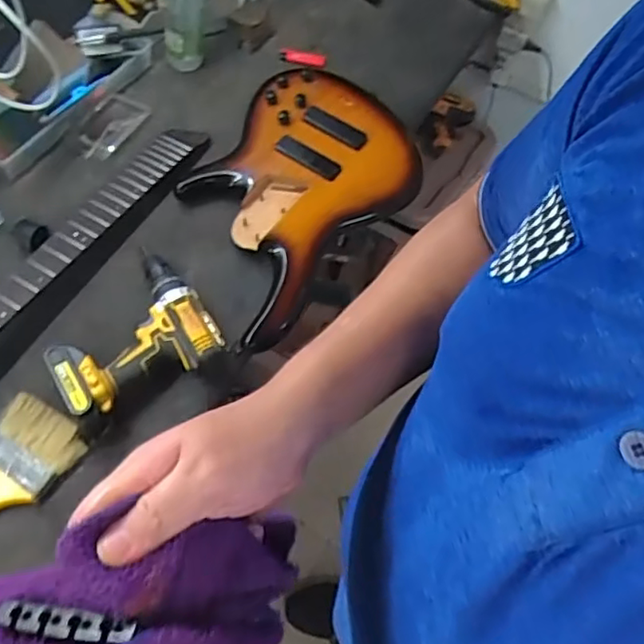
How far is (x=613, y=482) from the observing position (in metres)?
0.224

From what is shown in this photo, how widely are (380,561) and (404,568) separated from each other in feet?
0.111

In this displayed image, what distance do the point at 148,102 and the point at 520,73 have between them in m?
0.865

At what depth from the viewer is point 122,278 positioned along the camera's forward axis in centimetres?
84.3

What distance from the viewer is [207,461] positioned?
327 mm

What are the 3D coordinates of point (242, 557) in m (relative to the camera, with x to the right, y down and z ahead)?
(-0.045, 0.131, 0.348)

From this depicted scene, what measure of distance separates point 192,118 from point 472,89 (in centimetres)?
85.0

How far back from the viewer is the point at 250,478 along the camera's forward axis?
13.36 inches

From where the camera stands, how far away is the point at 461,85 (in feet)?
4.955

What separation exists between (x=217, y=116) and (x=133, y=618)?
84.5 cm

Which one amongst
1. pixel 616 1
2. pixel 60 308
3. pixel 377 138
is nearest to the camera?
pixel 60 308

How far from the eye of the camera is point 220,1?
1.184 metres

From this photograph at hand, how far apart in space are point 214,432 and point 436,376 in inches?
5.16

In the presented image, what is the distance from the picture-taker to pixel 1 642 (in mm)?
314

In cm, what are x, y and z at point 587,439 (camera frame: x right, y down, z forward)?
(10.0, 4.4, 24.1)

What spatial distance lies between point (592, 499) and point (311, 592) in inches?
49.84

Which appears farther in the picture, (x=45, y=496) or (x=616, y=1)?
(x=616, y=1)

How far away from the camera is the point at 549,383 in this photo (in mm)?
263

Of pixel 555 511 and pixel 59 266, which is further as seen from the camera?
pixel 59 266

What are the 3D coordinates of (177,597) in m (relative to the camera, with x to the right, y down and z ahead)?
(-0.075, 0.142, 0.322)

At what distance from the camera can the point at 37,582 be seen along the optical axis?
34.8 centimetres

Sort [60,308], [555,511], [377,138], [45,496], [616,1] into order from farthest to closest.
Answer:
1. [616,1]
2. [377,138]
3. [60,308]
4. [45,496]
5. [555,511]
